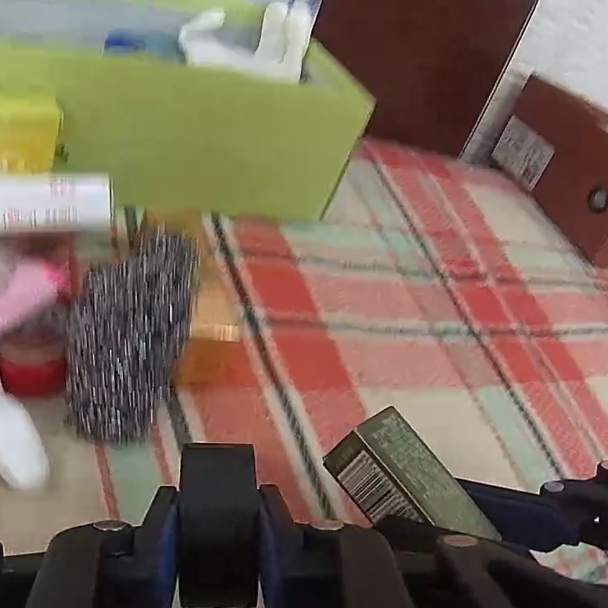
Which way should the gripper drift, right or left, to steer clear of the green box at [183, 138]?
Right
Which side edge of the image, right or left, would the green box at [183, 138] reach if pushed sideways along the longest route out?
Right
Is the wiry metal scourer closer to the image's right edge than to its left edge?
No
